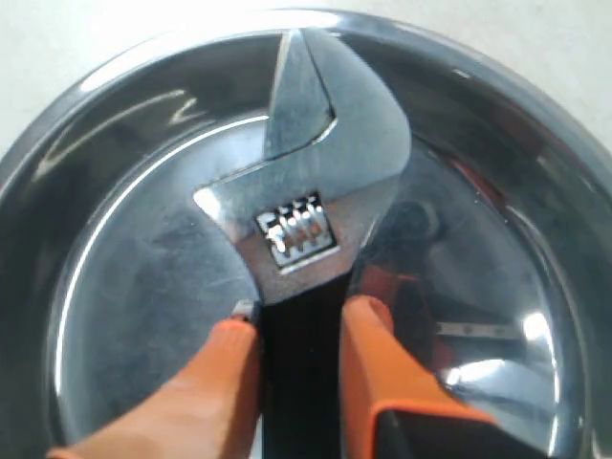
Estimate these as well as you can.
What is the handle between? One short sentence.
The handle is between the two orange gripper fingers.
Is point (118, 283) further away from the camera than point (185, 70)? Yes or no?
yes
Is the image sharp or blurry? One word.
Blurry
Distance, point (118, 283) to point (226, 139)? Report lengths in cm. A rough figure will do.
7 centimeters
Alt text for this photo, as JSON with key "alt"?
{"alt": "Orange gripper fingers around the dark handle of an adjustable wrench over a shiny metal bowl"}
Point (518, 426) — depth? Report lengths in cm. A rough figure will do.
15 centimeters
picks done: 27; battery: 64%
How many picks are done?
27 picks
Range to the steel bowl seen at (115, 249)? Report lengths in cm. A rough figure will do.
19 centimeters
